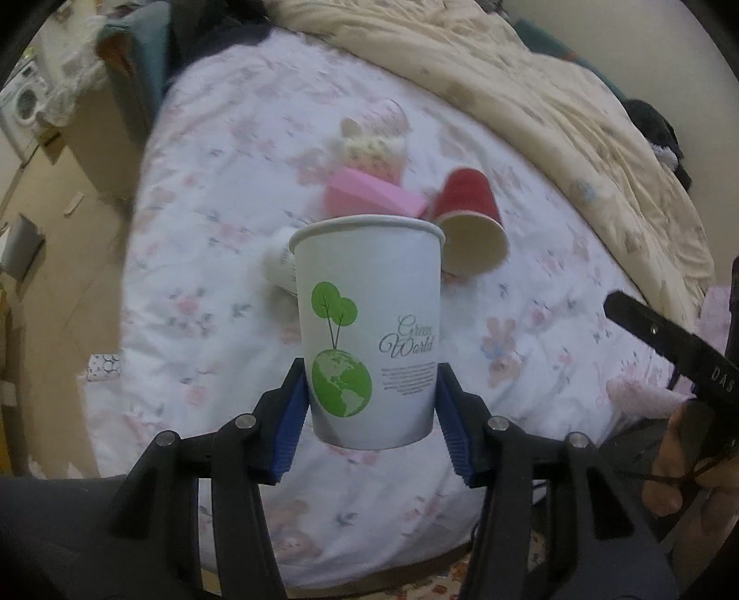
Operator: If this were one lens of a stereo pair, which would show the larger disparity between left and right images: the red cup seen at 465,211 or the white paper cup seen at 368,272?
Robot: The white paper cup.
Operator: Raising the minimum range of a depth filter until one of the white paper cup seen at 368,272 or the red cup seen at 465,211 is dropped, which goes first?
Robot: The white paper cup.
